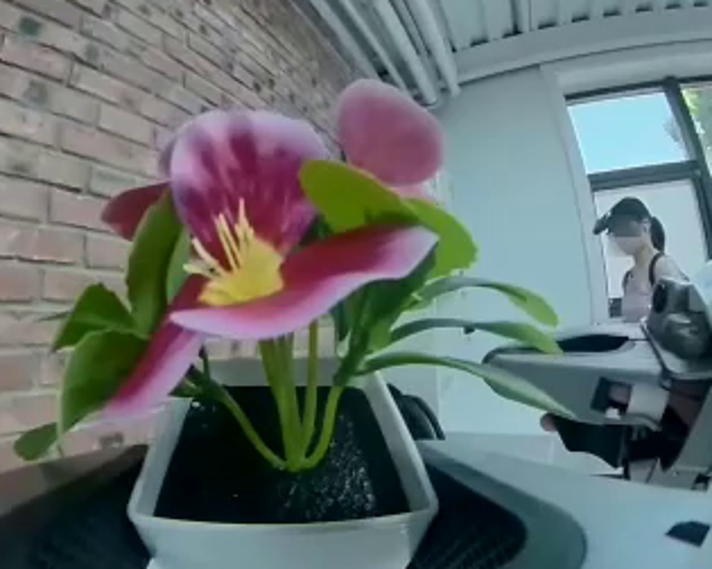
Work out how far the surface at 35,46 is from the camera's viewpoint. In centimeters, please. The surface at 35,46 sits about 31.4 centimeters away.
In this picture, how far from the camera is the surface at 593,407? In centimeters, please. 16.6 centimeters or so.
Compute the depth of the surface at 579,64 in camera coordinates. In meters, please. That's 2.030 meters.
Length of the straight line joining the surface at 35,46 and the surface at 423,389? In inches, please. Roughly 52.0 inches.
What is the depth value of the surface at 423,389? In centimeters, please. The depth is 114.7 centimeters.
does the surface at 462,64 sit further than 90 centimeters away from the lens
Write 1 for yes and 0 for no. 1
